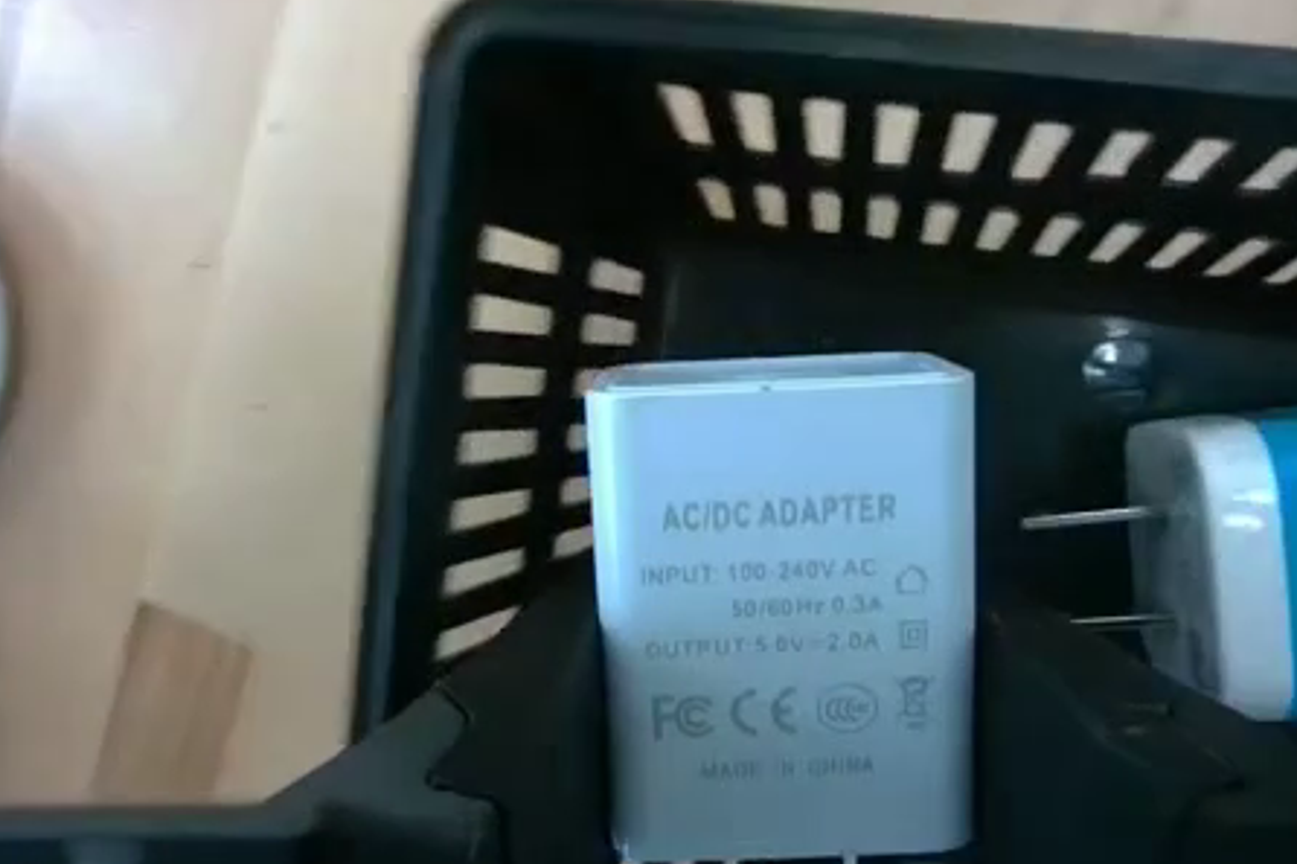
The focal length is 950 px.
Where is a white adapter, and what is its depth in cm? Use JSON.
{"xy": [780, 464], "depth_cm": 8.8}
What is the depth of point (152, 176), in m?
0.148
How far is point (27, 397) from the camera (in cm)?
15.5
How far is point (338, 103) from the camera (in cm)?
14.2
